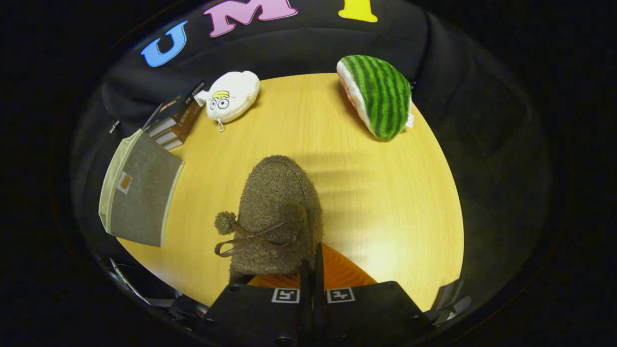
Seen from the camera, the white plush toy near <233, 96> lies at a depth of 347 millimetres.
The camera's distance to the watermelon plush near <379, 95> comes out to 237 millimetres.
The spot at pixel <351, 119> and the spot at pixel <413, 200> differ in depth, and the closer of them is the spot at pixel <413, 200>.
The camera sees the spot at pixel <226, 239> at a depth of 241 millimetres.
